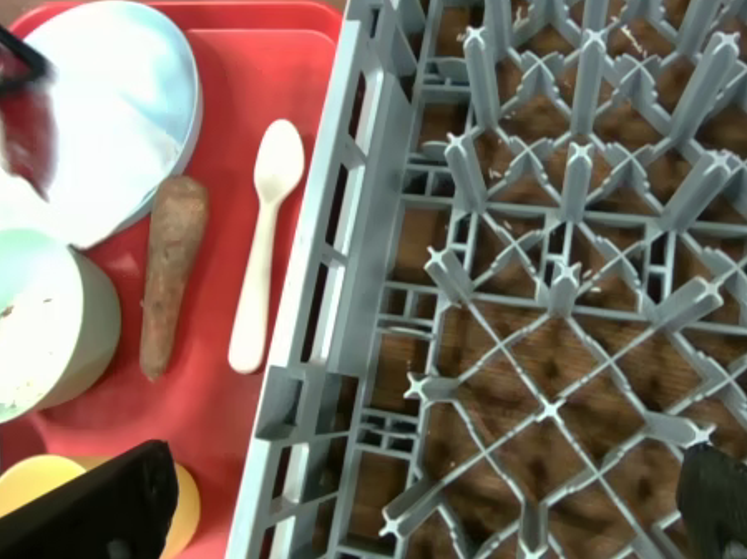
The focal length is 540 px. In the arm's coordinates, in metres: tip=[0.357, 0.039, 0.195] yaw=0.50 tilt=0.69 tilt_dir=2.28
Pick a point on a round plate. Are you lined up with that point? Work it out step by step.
Round plate: at (112, 40)
Going straight down, the gripper lands at: (492, 426)
Error right in the image ≈ -0.271 m
Error up in the image ≈ 0.269 m
Image right, in the arm's axes = (cos(yaw), sin(yaw)) = (cos(0.50), sin(0.50)) = (0.878, 0.479)
Image up, in the arm's axes = (-sin(yaw), cos(yaw)) = (-0.479, 0.878)
Move = error right * image right + error up * image up = -0.271 * (0.878, 0.479) + 0.269 * (-0.479, 0.878) = (-0.367, 0.106) m
Target = tip + move = (0.357, 0.039) + (-0.367, 0.106) = (-0.010, 0.145) m
Length of the move = sqrt((-0.367)^2 + 0.106^2) = 0.382 m
Lined up (within 0.02 m)? 0.382 >= 0.02, so no
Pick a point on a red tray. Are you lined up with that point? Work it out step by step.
Red tray: at (263, 42)
Going straight down, the gripper lands at: (492, 426)
Error right in the image ≈ -0.154 m
Error up in the image ≈ 0.257 m
Image right, in the arm's axes = (cos(yaw), sin(yaw)) = (cos(0.50), sin(0.50)) = (0.878, 0.479)
Image up, in the arm's axes = (-sin(yaw), cos(yaw)) = (-0.479, 0.878)
Move = error right * image right + error up * image up = -0.154 * (0.878, 0.479) + 0.257 * (-0.479, 0.878) = (-0.258, 0.152) m
Target = tip + move = (0.357, 0.039) + (-0.258, 0.152) = (0.099, 0.191) m
Length of the move = sqrt((-0.258)^2 + 0.152^2) = 0.299 m
Lined up (within 0.02 m)? 0.299 >= 0.02, so no
